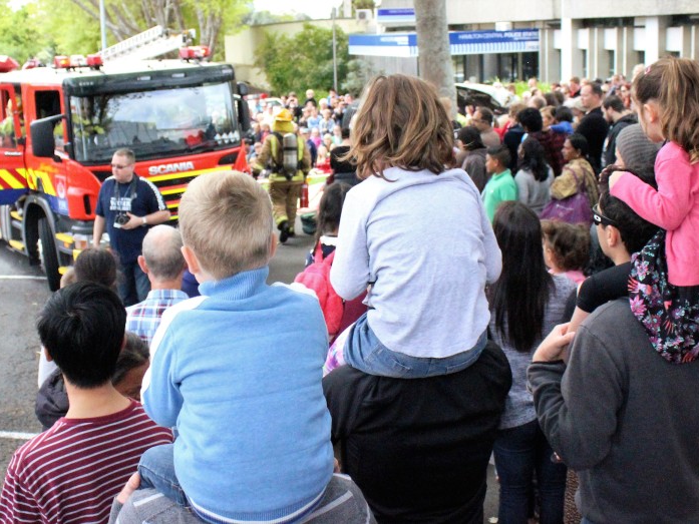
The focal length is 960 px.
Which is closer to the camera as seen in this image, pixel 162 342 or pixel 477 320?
pixel 162 342

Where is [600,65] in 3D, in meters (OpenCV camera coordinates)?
(8.34, -6.54, 31.94)

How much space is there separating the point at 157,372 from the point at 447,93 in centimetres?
931

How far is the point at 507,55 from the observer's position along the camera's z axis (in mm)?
41379

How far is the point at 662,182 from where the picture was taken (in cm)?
297

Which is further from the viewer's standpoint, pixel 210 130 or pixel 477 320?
pixel 210 130

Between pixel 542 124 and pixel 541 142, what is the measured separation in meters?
0.20

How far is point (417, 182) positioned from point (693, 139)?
0.88 m

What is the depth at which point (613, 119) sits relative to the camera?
9.77m

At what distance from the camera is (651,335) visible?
2852 millimetres

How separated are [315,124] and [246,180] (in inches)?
816

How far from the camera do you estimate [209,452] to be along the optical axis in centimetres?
228

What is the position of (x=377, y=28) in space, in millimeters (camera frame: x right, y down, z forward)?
(1330, -11069, 45501)

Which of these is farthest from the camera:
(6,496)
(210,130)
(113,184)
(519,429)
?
(210,130)

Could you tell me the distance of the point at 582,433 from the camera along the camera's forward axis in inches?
114

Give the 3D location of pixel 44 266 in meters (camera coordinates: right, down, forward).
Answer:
(-3.54, 0.05, 11.16)

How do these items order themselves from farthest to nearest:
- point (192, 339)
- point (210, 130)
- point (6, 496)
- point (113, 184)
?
point (210, 130)
point (113, 184)
point (6, 496)
point (192, 339)

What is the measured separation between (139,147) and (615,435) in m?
8.21

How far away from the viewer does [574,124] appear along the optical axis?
35.9 ft

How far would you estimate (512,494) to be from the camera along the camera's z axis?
4055 millimetres

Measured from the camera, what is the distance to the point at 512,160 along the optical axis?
975 cm

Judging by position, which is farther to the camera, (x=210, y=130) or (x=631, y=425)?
(x=210, y=130)

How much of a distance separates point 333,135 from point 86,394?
1801cm
